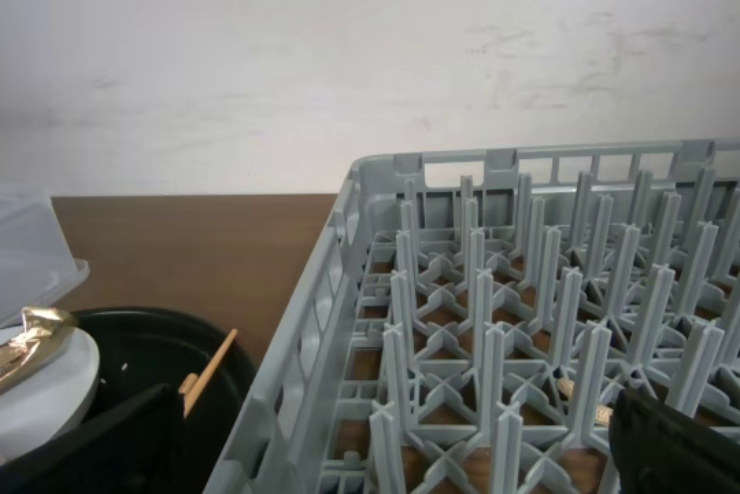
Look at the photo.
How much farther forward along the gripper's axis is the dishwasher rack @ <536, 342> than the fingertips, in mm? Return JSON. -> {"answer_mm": 205}
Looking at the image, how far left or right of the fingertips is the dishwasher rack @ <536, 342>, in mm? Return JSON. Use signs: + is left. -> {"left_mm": -106}
